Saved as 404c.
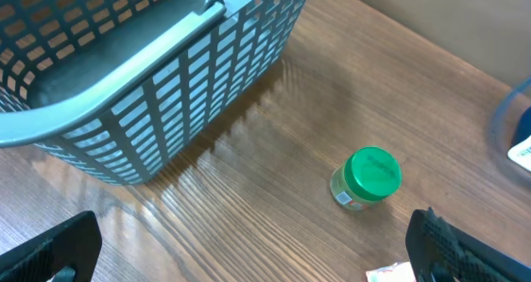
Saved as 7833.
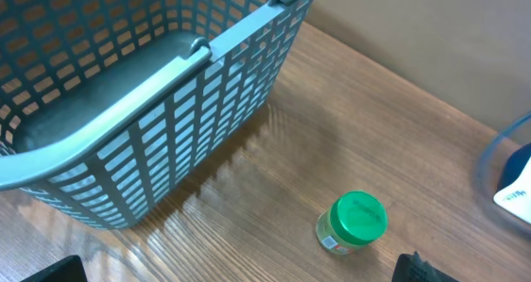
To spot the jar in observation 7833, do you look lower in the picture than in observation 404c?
yes
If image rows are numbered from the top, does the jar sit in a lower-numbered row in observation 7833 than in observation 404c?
no
